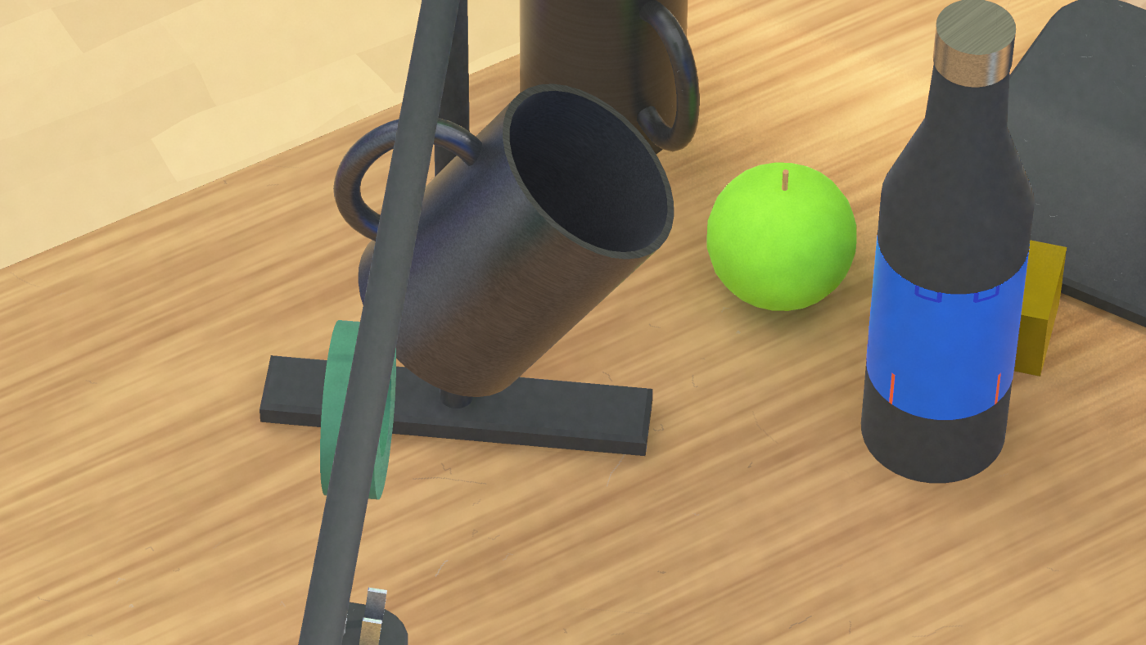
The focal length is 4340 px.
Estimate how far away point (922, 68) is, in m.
1.939
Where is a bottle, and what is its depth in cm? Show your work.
Pixel: (950, 264)
Edges: (878, 232), (1028, 250)
Apparent span = sqrt((1028 - 878)^2 + (250 - 232)^2) = 151 px
Real span ≈ 5.9 cm
Depth = focal length * real span / apparent span = 4340 * 5.9 / 151 = 169.6 cm
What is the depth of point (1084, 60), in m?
1.927
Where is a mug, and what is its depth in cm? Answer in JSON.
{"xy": [617, 60], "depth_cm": 184.8}
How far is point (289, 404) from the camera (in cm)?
178.8
